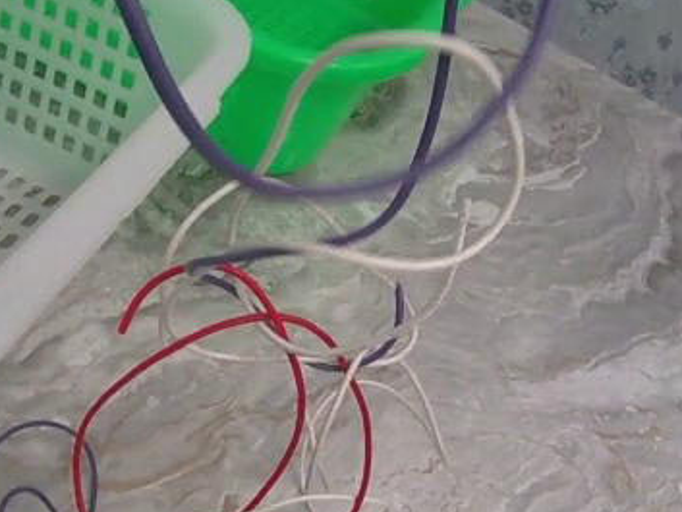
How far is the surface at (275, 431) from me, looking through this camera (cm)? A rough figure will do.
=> 30 centimeters
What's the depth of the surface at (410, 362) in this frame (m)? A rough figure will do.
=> 0.35 meters
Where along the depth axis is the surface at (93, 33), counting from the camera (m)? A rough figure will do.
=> 0.32 meters
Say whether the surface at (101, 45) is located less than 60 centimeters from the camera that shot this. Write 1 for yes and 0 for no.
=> 1
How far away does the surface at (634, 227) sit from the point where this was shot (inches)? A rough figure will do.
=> 18 inches
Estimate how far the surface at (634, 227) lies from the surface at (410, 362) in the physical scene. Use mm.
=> 199 millimeters
